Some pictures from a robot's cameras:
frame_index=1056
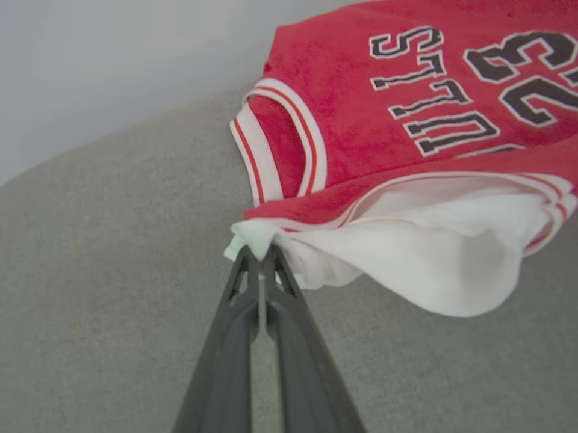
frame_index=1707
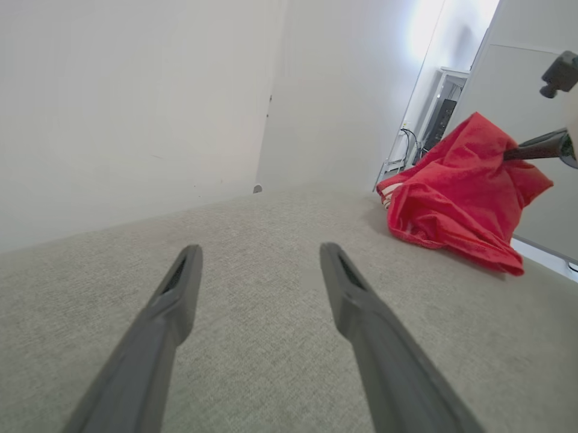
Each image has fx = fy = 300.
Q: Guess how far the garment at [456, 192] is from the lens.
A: about 410 mm
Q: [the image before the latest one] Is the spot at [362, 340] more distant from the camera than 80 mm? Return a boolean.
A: true
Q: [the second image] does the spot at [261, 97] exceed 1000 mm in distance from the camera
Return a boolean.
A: false
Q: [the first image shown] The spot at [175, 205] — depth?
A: about 257 mm
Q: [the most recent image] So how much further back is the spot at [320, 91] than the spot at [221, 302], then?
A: about 580 mm
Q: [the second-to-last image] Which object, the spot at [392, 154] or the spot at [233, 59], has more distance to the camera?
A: the spot at [233, 59]
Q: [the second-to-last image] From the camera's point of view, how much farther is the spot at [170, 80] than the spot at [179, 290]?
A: about 148 mm
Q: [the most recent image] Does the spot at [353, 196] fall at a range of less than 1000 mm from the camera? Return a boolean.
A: true
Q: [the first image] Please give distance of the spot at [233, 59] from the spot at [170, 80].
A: about 89 mm
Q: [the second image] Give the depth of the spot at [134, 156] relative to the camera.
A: about 418 mm
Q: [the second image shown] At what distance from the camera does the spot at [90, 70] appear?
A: about 325 mm
